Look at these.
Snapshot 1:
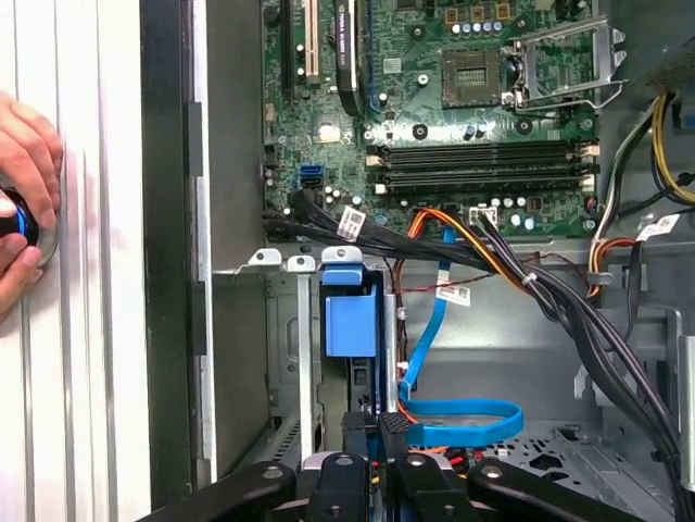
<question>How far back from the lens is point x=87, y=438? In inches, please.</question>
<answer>14.8 inches</answer>
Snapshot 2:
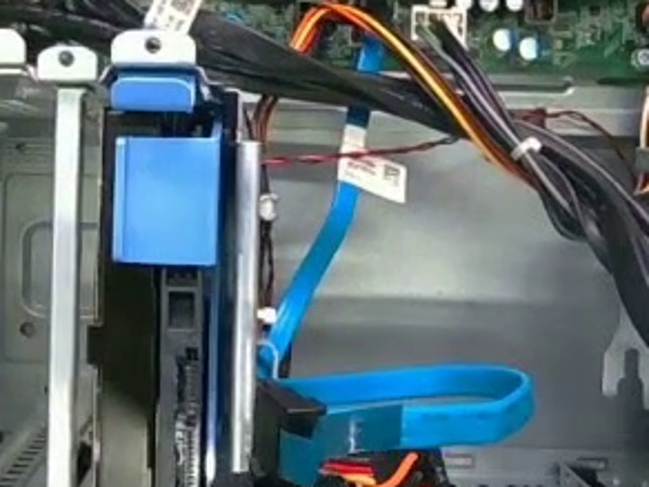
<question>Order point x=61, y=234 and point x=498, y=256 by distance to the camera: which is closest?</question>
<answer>Point x=61, y=234</answer>
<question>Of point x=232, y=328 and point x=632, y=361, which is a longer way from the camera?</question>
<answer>Point x=632, y=361</answer>
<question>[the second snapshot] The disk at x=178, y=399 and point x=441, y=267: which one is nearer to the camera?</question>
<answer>The disk at x=178, y=399</answer>
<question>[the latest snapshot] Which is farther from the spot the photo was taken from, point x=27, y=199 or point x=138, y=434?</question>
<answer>Point x=27, y=199</answer>
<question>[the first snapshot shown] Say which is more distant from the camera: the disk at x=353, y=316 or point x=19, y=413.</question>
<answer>Point x=19, y=413</answer>
